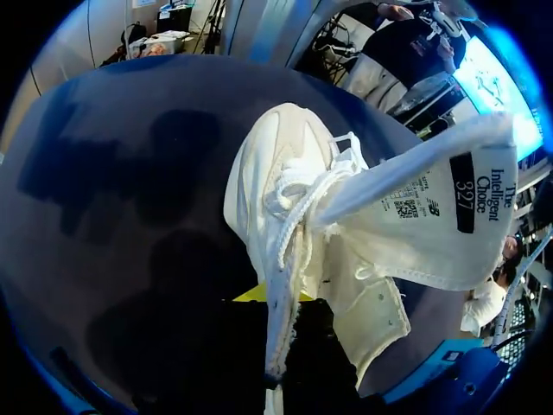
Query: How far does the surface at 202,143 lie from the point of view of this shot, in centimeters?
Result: 18.7 centimetres.
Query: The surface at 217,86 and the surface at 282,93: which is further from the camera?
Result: The surface at 282,93.
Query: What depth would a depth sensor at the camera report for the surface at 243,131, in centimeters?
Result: 20.8 centimetres.
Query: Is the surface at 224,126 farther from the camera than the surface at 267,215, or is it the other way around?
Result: The surface at 224,126.
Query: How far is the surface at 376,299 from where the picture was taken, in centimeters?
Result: 6.6 centimetres.
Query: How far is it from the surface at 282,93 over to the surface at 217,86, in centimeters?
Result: 10.7 centimetres.
